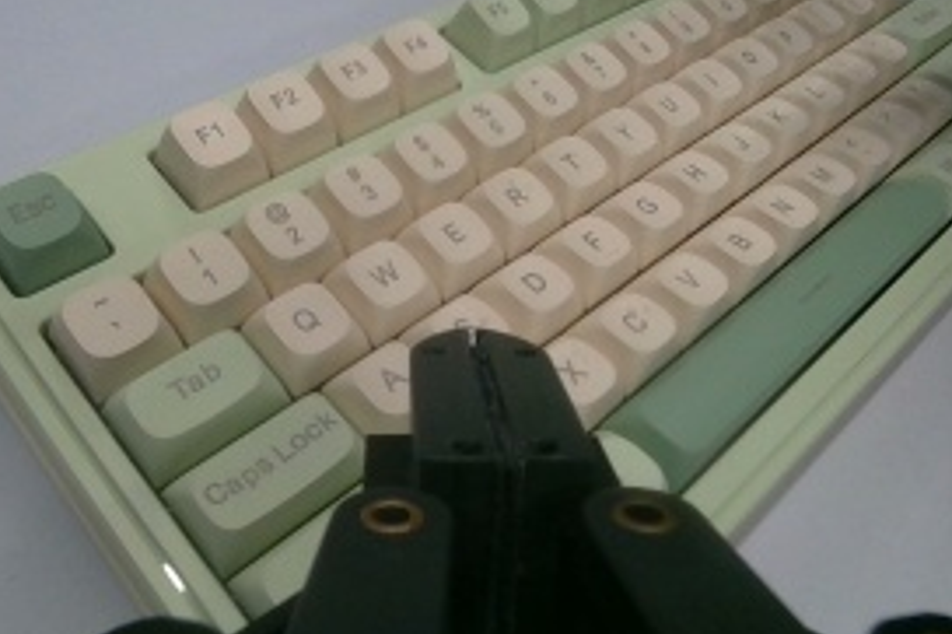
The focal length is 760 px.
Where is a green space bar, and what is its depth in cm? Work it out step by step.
Position in the image: (687, 411)
Edge pixels: (757, 291), (816, 351)
Size in the image = √((816 - 757)² + (351 - 291)²) = 84 px
Real size ≈ 1.7 cm
Depth = focal length × real size / size in the image = 760 × 1.7 / 84 = 15.4 cm
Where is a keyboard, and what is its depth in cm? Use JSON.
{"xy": [684, 162], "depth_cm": 17.8}
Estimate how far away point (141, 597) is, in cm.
12.8
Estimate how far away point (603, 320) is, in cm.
14.9
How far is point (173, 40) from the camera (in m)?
0.232
